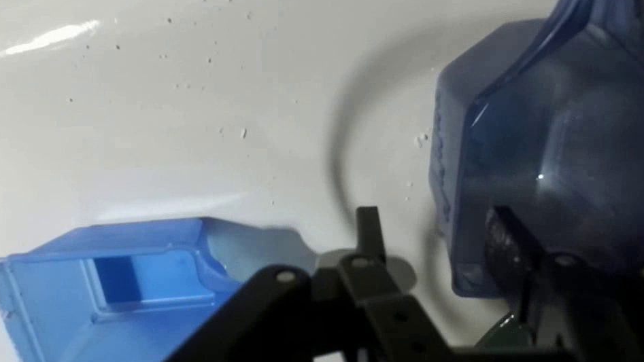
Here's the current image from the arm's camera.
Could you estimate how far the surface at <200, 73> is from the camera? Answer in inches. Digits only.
8.2
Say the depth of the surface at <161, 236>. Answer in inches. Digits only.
8.0
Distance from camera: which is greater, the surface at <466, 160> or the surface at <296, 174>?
surface at <296, 174>
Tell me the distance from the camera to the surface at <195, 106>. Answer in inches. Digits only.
8.4
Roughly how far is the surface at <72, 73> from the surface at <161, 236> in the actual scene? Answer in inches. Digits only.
3.0
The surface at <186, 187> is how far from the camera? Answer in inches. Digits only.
8.9
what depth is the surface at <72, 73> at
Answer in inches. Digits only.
8.2
